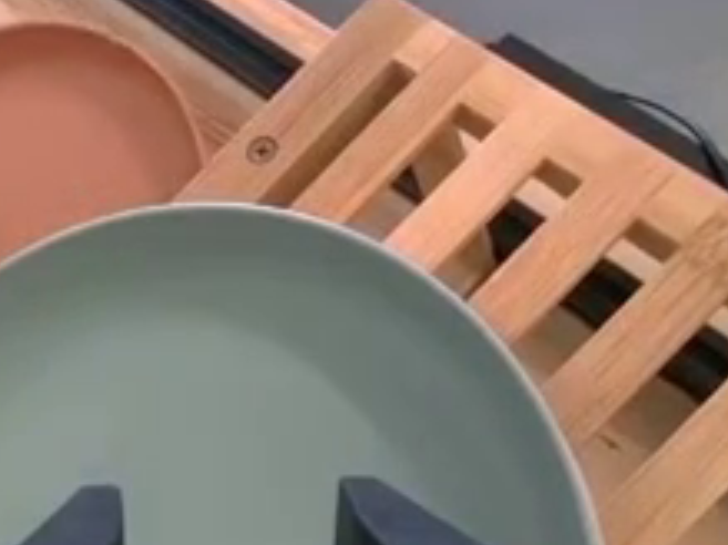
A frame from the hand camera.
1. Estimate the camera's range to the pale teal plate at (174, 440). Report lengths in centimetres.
25.3
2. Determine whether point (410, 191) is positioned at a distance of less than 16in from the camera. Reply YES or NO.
YES
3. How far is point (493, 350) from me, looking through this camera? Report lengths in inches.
9.0
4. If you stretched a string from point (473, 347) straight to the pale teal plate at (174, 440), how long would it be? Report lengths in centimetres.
7.4
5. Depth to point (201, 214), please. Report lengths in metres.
0.249
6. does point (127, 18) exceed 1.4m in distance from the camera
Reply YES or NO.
NO
